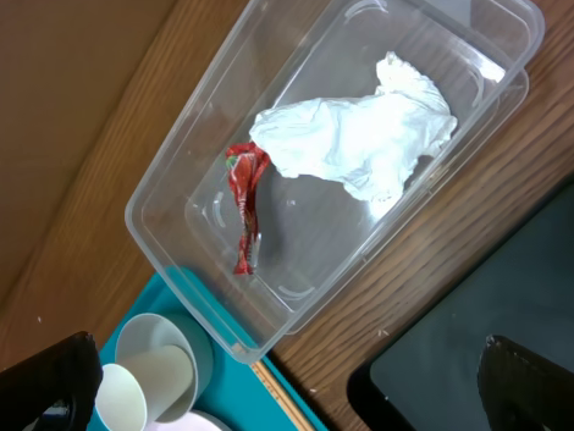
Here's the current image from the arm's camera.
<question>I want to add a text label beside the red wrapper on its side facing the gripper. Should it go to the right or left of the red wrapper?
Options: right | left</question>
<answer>right</answer>
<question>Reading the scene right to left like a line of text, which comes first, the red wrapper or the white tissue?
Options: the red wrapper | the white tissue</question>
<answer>the white tissue</answer>
